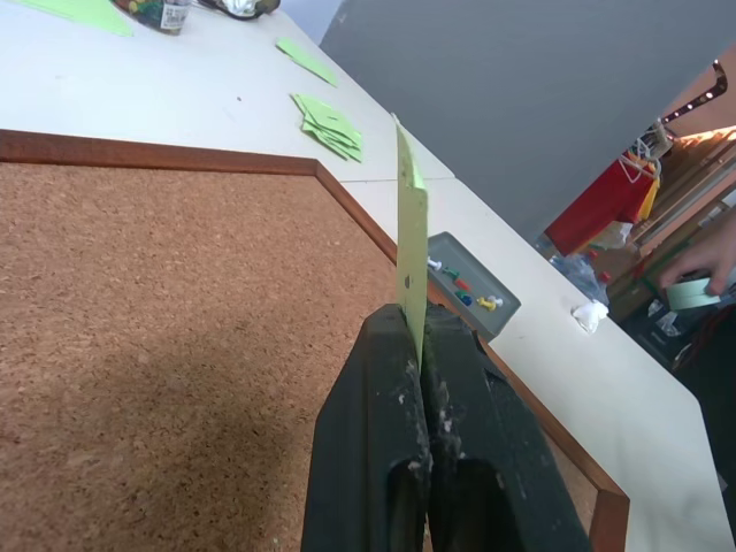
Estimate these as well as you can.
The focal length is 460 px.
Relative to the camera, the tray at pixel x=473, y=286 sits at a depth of 385 millimeters.
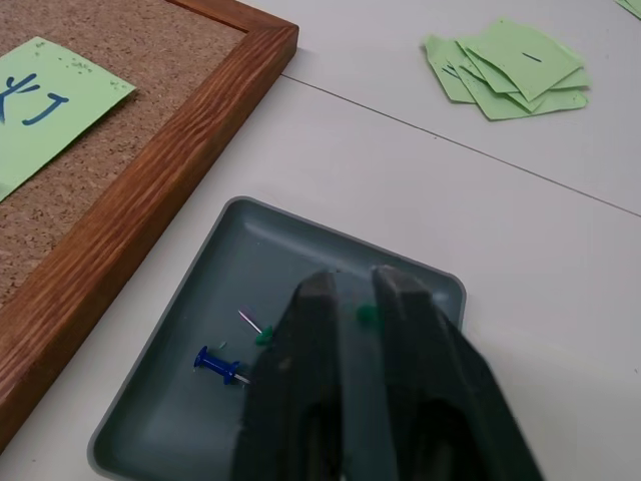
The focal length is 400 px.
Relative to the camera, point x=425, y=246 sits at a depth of 158 millimeters.
